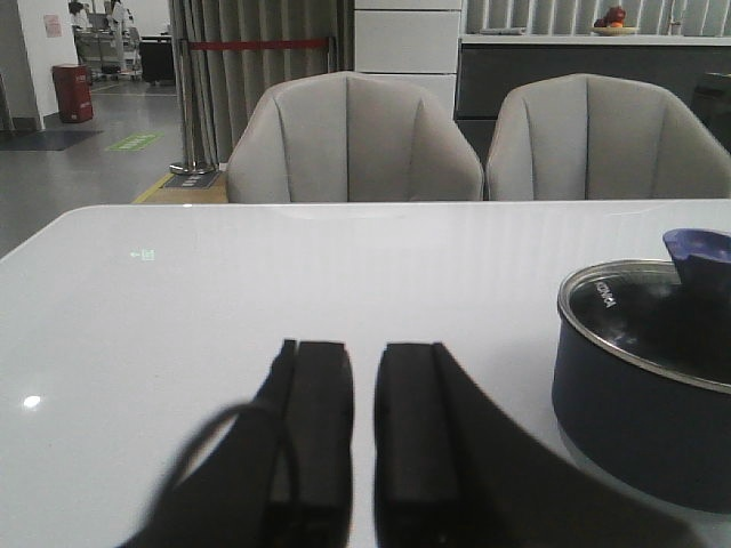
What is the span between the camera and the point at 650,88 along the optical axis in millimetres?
1155

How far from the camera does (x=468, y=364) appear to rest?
0.461 meters

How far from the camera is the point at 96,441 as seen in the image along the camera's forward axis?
37.9 centimetres

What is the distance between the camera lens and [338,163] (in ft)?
3.765

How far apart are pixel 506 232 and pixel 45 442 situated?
0.581 meters

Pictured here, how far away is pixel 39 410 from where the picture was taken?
408mm

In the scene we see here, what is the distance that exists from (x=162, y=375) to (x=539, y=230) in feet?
1.745

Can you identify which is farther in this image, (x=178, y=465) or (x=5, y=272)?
(x=5, y=272)

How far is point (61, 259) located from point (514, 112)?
85.6 cm

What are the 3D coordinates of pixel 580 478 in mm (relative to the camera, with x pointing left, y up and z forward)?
(-26, -28, 70)

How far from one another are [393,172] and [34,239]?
2.125 ft

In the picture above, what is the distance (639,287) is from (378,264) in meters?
0.311

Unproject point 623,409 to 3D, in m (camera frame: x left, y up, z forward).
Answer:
(-0.147, -0.092, 0.323)

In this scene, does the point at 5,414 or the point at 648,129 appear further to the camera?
the point at 648,129

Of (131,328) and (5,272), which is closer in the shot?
(131,328)

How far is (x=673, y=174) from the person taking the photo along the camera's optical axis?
1.109 meters

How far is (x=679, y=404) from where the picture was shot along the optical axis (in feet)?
0.981

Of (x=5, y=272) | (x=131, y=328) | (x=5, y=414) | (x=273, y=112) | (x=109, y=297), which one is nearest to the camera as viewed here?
(x=5, y=414)

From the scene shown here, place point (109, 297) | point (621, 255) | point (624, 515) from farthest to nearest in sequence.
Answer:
point (621, 255), point (109, 297), point (624, 515)

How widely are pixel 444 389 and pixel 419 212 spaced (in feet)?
2.456

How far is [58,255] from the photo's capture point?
67.4 cm

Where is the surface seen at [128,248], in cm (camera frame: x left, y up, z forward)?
(29.4, 0.1, 69.6)

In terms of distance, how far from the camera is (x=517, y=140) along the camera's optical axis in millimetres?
1110
